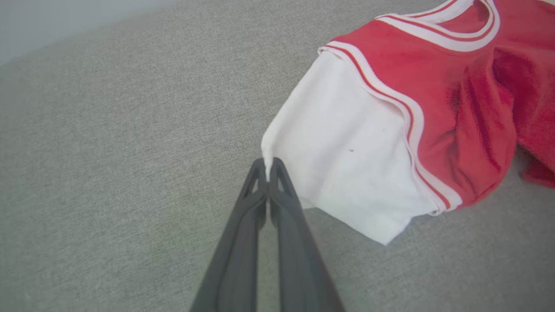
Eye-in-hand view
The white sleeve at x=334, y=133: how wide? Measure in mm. Approximately 119 millimeters
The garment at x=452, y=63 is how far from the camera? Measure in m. Approximately 0.183 meters
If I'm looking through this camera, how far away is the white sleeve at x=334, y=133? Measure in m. Approximately 0.149 meters
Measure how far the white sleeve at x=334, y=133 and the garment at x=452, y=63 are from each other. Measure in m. Approximately 0.138 meters
